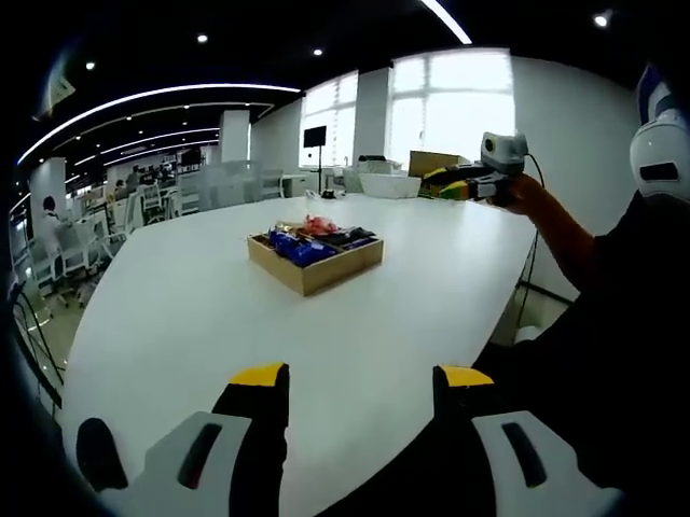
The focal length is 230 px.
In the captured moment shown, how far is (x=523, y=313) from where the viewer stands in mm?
1537

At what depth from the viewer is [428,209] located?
1127 mm

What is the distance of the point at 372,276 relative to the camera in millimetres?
406

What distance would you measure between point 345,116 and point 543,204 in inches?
147.80

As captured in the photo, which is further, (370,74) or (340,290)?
(370,74)

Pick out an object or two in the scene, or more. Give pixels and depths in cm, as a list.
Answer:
- tray (319, 273): 34.4 cm

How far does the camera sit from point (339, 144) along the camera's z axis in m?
3.481

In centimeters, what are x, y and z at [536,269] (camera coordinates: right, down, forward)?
(186.5, 8.6, 182.0)

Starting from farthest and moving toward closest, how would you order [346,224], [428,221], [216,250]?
[428,221]
[346,224]
[216,250]

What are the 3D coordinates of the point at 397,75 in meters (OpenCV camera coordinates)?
(0.554, -2.592, 2.332)

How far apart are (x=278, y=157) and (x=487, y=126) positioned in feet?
15.034

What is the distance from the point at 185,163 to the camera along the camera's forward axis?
4137 millimetres

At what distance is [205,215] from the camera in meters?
0.825

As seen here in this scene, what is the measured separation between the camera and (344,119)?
323.8 cm

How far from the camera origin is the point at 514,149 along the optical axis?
0.272m

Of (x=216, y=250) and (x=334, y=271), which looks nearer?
(x=334, y=271)

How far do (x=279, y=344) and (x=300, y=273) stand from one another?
0.114m

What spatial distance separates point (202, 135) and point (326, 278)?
7.052 m
